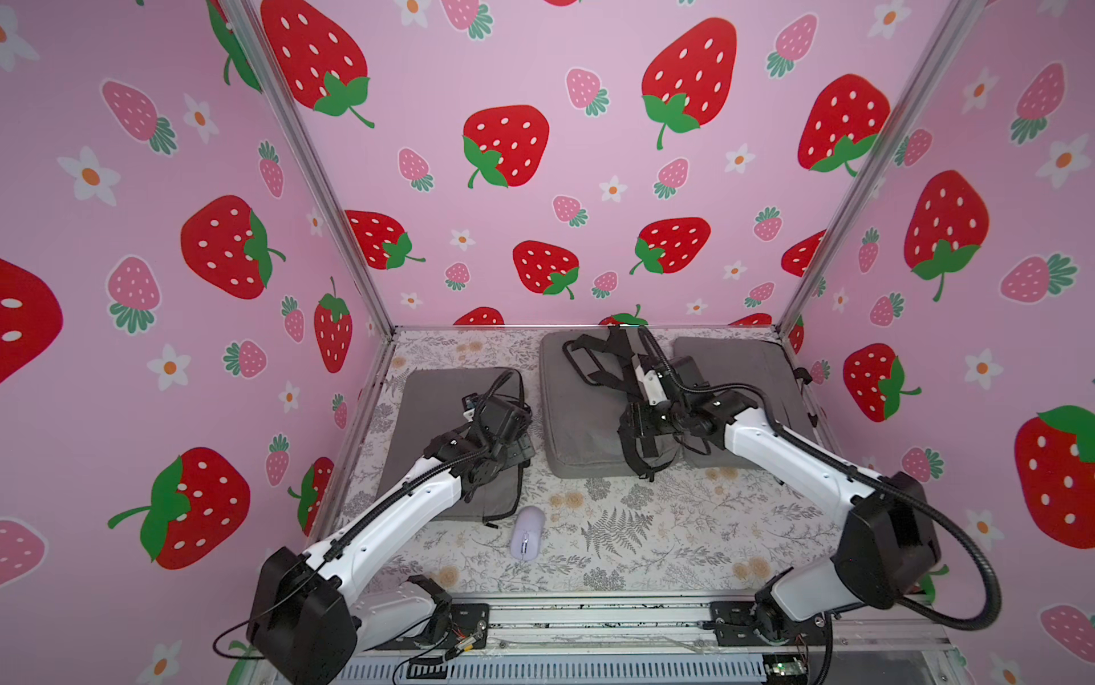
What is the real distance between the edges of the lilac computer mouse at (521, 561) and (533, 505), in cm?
11.1
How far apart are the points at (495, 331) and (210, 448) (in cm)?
73.0
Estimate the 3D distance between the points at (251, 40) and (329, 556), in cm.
85.5
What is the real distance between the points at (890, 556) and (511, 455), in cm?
53.4
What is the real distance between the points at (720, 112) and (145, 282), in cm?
99.5
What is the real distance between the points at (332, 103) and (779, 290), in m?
1.159
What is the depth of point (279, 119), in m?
0.796
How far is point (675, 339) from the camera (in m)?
1.203
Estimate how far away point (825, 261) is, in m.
1.063
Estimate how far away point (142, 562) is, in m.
0.552
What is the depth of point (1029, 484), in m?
0.612
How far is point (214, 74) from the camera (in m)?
0.674
